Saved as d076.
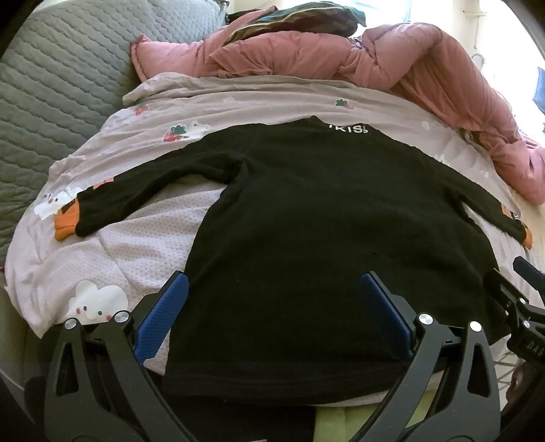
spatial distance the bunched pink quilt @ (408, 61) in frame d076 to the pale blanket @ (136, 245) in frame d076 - 82.1 cm.
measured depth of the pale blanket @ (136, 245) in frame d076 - 18.7 cm.
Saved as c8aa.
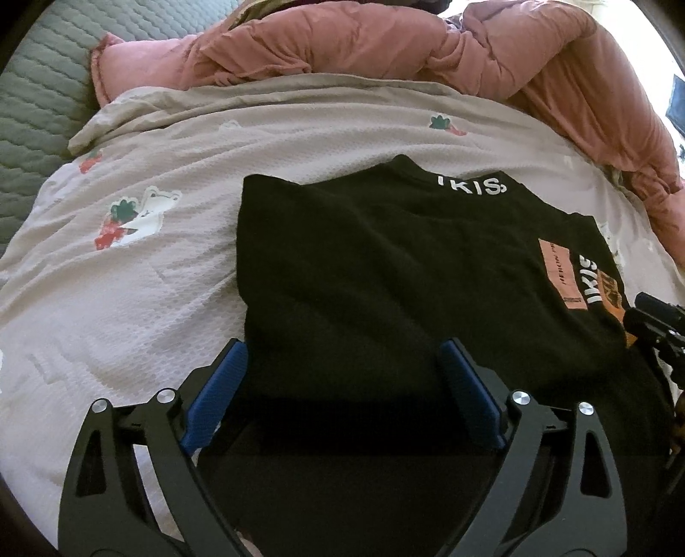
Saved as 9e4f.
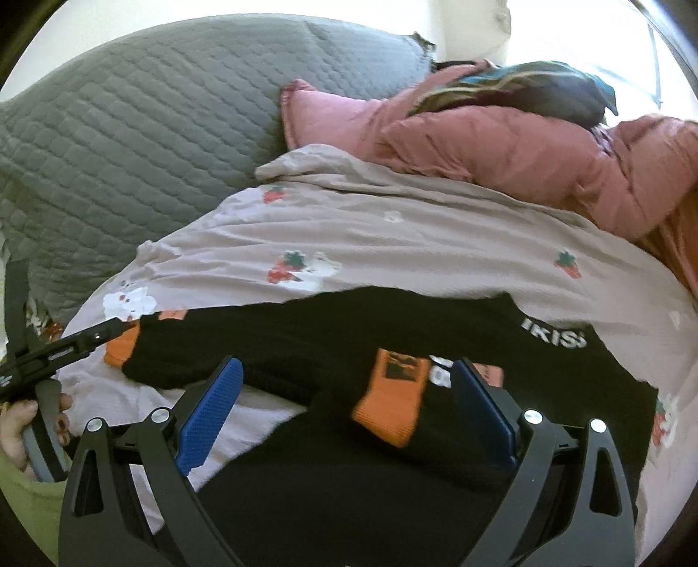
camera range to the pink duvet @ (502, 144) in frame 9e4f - 37.9 cm.
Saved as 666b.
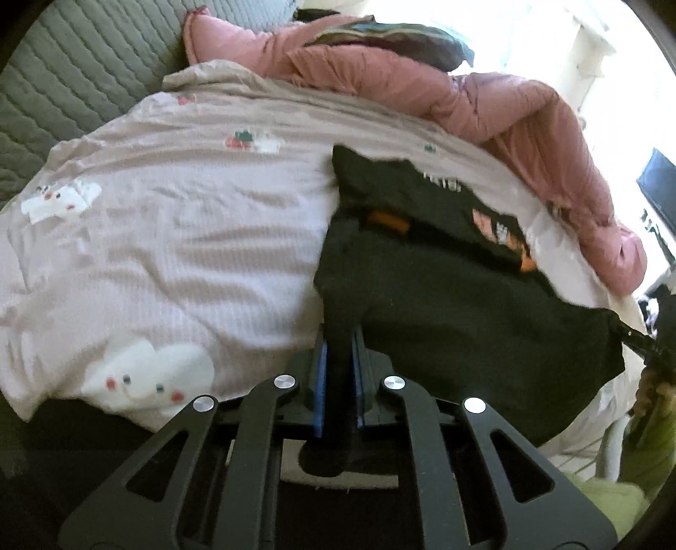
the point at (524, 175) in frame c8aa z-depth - 26.9 cm.
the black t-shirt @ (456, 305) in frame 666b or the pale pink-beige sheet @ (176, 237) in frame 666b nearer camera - The pale pink-beige sheet.
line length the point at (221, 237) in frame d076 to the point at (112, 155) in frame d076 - 34.0 cm.
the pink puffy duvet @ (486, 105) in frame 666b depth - 54.0 cm.
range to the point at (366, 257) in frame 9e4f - 37.0 cm.
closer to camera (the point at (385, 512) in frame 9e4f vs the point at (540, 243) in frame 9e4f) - The point at (385, 512) in frame 9e4f.
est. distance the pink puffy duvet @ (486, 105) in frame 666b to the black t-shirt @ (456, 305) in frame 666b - 65.7 cm.
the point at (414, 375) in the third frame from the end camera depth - 10.5 cm.
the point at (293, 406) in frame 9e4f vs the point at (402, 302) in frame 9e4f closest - The point at (293, 406) in frame 9e4f.
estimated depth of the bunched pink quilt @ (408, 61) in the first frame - 42.1 cm.
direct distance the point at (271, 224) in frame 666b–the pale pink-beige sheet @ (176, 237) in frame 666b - 9.0 cm.
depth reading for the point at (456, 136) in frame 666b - 60.6 cm.
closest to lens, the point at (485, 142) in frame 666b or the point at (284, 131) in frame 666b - The point at (284, 131) in frame 666b.
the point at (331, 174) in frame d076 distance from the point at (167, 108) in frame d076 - 47.0 cm.
